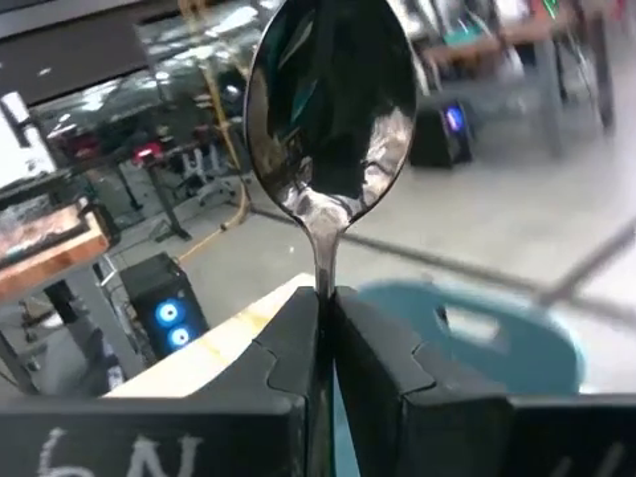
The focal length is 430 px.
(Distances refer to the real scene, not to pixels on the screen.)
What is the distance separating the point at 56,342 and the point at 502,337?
2.621m

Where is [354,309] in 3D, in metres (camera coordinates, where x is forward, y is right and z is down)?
(0.091, 0.007, 0.015)

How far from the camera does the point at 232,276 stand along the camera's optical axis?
8.976 ft

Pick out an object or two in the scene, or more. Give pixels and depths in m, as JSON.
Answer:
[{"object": "bin", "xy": [494, 346], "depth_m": 0.236}, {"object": "all-metal spoon", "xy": [331, 100], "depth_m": 0.098}]

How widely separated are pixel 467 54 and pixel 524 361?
10.172 feet

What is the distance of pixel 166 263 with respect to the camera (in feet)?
5.945

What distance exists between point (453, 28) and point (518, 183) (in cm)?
133.0

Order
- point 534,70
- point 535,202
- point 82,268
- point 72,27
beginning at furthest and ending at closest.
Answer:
point 72,27 → point 534,70 → point 535,202 → point 82,268

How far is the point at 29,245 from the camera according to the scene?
3.935 feet

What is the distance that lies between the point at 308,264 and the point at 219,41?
301.5cm

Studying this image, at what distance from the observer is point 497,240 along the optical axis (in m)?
2.165

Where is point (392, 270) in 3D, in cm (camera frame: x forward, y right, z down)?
(221.5, 37.5, 16.4)

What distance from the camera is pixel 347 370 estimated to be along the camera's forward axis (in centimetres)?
8.9

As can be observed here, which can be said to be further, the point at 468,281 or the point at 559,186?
the point at 559,186

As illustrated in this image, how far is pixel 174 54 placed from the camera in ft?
13.897

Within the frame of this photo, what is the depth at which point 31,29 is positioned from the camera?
372.1cm

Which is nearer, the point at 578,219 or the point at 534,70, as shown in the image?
the point at 578,219

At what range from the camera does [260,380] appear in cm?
6.1
